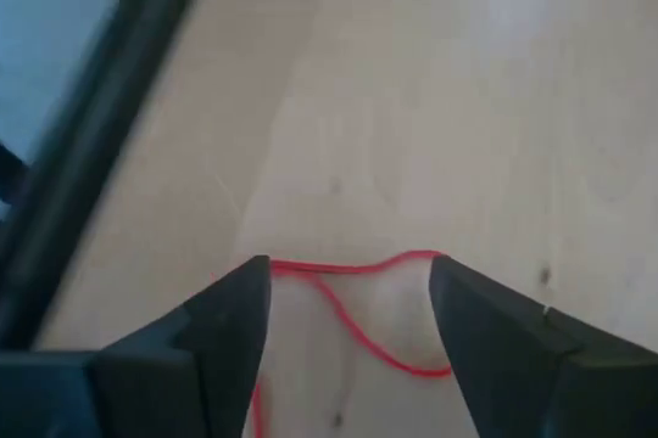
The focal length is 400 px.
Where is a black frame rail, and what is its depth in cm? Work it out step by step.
Position in the image: (84, 183)
Edges: (34, 160), (101, 191)
Size in the image = sqrt((101 - 34)**2 + (191 - 160)**2) = 74 px
True size ~ 2.6 cm
Distance = focal length * true size / size in the image = 400 * 2.6 / 74 = 14.1 cm
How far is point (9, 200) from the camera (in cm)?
13.3
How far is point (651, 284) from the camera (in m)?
0.118
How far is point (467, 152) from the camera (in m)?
0.134
